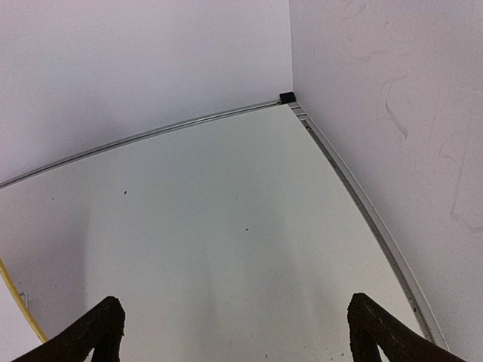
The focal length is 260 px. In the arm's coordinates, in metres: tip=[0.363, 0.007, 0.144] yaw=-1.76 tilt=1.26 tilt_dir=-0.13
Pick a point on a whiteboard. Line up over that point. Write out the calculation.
Whiteboard: at (232, 244)
Going straight down, the gripper lands at: (264, 355)
Error right in the picture ≈ -0.030 m
Error up in the picture ≈ 0.123 m
Picture right, in the arm's axes = (cos(yaw), sin(yaw)) = (cos(-1.76), sin(-1.76)) = (-0.188, -0.982)
Picture up, in the arm's axes = (-sin(yaw), cos(yaw)) = (0.982, -0.188)
Move = error right × picture right + error up × picture up = -0.030 × (-0.188, -0.982) + 0.123 × (0.982, -0.188) = (0.126, 0.006) m
Target = tip + move = (0.363, 0.007) + (0.126, 0.006) = (0.489, 0.013) m
Length of the move = √(0.126² + 0.006²) = 0.126 m
Lined up before the move (within 0.02 m)? 0.126 ≥ 0.02, so no
